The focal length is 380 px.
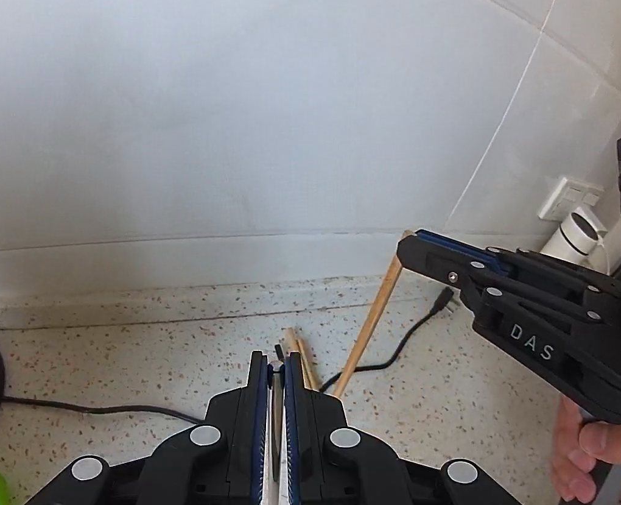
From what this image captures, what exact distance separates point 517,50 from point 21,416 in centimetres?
65.2

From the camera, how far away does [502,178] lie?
40.1cm

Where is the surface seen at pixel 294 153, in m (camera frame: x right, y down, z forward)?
(-0.011, -0.079, 0.292)

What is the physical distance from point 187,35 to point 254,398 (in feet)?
0.713

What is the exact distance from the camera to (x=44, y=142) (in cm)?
21.0

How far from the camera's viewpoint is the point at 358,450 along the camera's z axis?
2.87 inches

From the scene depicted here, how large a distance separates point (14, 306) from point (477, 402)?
597mm

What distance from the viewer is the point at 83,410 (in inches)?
13.15

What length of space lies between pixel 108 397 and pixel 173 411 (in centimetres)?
7.8

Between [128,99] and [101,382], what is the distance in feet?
1.013

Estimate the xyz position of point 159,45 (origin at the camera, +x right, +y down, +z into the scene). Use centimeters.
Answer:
(-9.2, -13.4, 19.9)

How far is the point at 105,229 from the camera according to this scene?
0.922ft

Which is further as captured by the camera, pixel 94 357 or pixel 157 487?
pixel 94 357

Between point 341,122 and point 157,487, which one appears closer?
point 157,487

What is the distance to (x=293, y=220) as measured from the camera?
1.118ft

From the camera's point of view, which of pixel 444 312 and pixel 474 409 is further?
pixel 444 312

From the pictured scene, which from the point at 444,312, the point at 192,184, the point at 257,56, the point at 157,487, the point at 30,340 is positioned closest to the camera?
the point at 157,487

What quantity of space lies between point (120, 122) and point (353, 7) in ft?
0.594

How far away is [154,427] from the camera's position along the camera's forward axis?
13.92 inches

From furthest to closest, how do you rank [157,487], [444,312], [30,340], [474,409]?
[444,312], [474,409], [30,340], [157,487]

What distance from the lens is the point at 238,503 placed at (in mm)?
62

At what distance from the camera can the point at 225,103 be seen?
9.59 inches

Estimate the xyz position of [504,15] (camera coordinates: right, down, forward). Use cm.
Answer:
(17.6, -21.1, 25.0)
